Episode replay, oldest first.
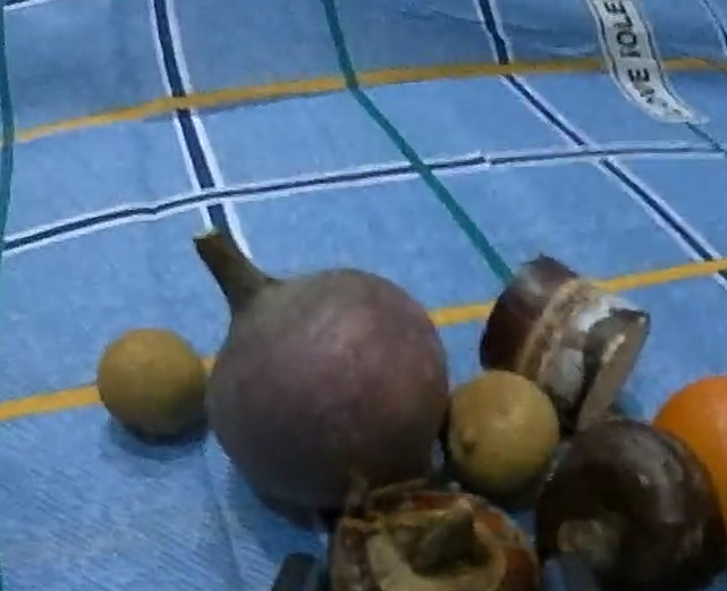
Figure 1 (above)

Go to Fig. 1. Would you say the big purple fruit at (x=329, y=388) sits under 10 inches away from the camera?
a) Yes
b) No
a
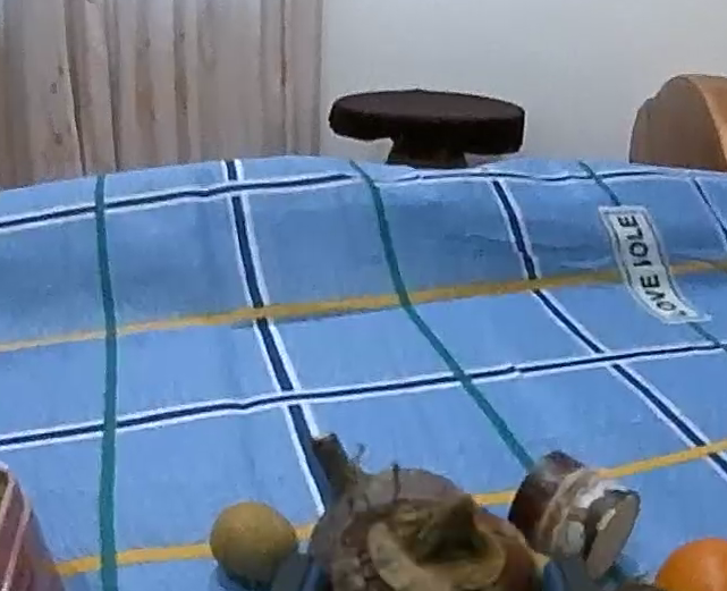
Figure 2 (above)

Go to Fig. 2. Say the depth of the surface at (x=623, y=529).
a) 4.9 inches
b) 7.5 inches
b
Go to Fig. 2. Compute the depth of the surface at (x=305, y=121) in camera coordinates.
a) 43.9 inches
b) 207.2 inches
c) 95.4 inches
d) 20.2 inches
c
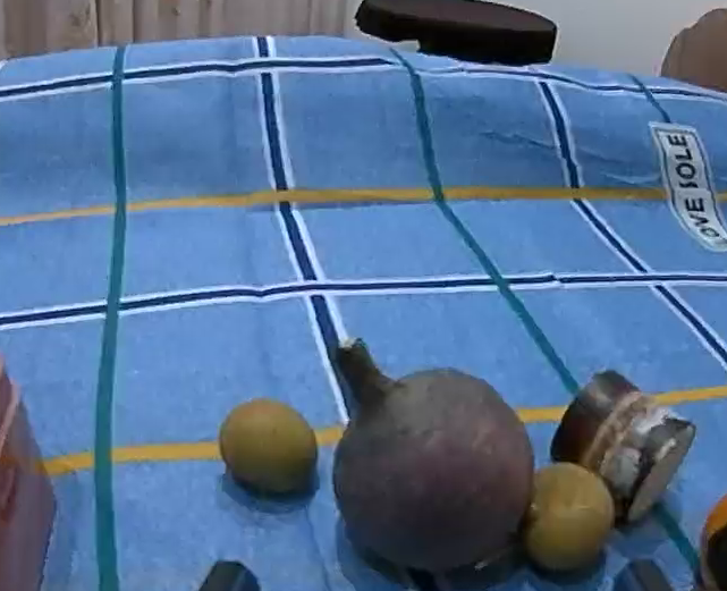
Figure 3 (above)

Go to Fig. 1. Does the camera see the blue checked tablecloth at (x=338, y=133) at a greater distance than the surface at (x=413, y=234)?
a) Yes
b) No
a
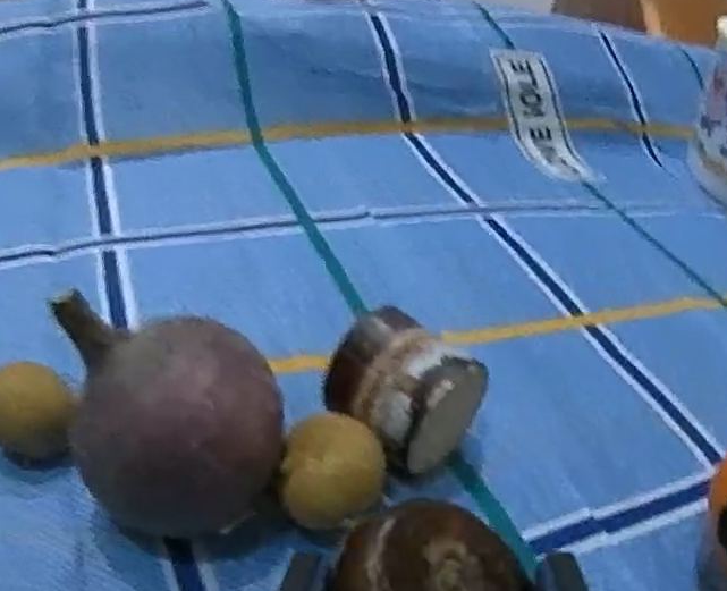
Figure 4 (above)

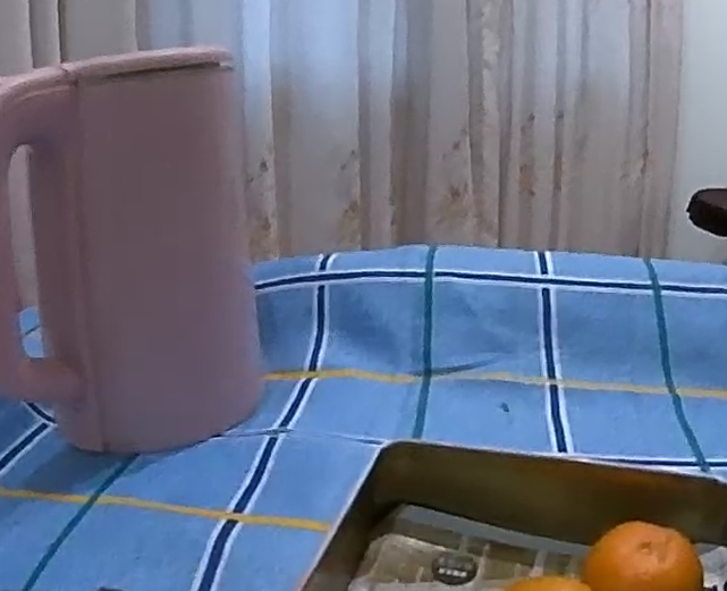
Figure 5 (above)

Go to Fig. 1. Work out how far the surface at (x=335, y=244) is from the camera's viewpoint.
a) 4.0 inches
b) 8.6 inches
b
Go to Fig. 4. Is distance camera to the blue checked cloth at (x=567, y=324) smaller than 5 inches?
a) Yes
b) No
b
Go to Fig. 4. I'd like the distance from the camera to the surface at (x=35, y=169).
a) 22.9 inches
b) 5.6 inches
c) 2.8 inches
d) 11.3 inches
d
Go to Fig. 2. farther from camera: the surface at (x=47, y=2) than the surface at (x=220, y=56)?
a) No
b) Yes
a
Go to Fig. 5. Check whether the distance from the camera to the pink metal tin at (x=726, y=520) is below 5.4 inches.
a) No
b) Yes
a
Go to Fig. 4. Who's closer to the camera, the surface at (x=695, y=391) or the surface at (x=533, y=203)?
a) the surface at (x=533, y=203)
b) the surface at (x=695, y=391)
b
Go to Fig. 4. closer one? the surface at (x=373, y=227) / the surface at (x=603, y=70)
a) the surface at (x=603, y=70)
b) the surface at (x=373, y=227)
b
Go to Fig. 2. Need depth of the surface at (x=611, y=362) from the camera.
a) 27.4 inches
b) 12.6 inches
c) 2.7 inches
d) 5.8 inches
b
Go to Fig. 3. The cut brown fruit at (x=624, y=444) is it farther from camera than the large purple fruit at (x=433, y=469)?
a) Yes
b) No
a
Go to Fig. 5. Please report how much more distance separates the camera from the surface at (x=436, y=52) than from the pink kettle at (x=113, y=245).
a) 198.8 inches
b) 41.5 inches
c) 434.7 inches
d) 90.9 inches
b
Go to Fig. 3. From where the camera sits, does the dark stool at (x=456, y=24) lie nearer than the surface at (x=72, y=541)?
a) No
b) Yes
a
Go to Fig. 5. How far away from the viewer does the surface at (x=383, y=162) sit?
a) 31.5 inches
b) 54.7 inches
b
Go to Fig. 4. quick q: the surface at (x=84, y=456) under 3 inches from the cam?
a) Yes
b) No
b
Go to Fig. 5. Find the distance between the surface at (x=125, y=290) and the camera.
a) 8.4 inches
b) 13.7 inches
b
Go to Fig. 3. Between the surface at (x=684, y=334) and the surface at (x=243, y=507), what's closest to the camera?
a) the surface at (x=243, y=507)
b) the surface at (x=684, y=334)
a
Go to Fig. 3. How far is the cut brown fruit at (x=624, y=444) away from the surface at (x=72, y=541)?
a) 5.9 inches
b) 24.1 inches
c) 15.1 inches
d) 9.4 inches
a
